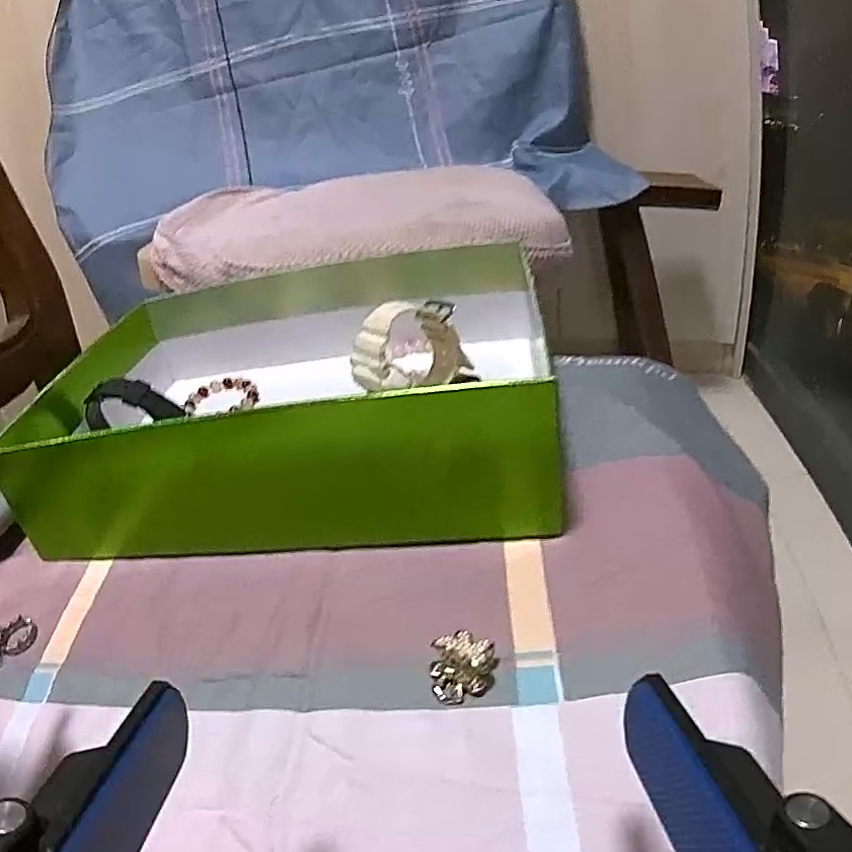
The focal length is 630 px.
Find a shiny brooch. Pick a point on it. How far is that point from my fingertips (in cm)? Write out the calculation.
Where the fingertips would meet: pixel (414, 691), depth: about 12.9 cm
Shiny brooch: pixel (467, 664), depth: about 20.3 cm
Ahead = object depth - fingertip depth = 20.3 - 12.9 = 7.4 cm
Right of the fingertips: about 1.8 cm
Down from the fingertips: about 1.1 cm
Straight-line distance = sqrt(ahead^2 + right^2 + down^2) = sqrt(7.4^2 + 1.8^2 + 1.1^2) = 7.7 cm
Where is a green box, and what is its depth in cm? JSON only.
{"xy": [343, 467], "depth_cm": 24.3}
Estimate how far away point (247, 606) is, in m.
0.25
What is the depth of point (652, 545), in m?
0.24
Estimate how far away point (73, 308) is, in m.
1.24
